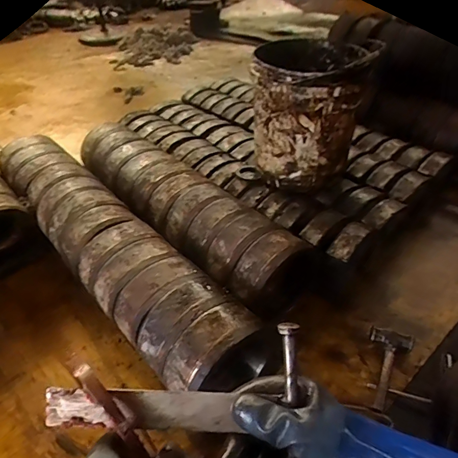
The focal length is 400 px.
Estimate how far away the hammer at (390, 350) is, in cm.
90.3
